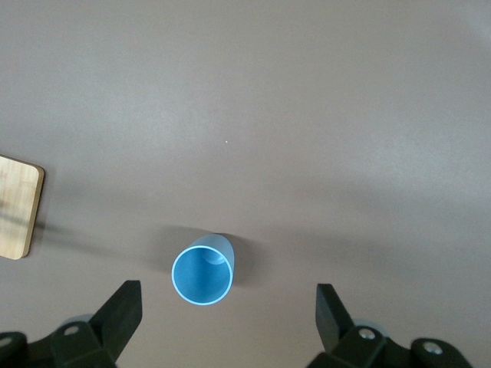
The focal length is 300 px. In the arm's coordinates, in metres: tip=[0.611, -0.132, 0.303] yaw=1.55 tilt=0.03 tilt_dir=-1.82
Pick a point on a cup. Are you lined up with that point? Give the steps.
Cup: at (203, 266)
Spot straight below the gripper: (247, 211)
Gap right in the picture ≈ -0.071 m
Gap up in the picture ≈ -0.085 m
Picture right, in the arm's axes = (cos(yaw), sin(yaw)) = (cos(1.55), sin(1.55)) = (0.021, 1.000)
Picture up, in the arm's axes = (-sin(yaw), cos(yaw)) = (-1.000, 0.021)
Move = gap right · picture right + gap up · picture up = -0.071 · (0.021, 1.000) + (-0.085) · (-1.000, 0.021) = (0.084, -0.073) m
Target = tip + move = (0.611, -0.132) + (0.084, -0.073) = (0.695, -0.205) m
Distance to move = √(0.084² + (-0.073)²) = 0.111 m
Lined up (within 0.02 m)? 0.111 ≥ 0.02, so no
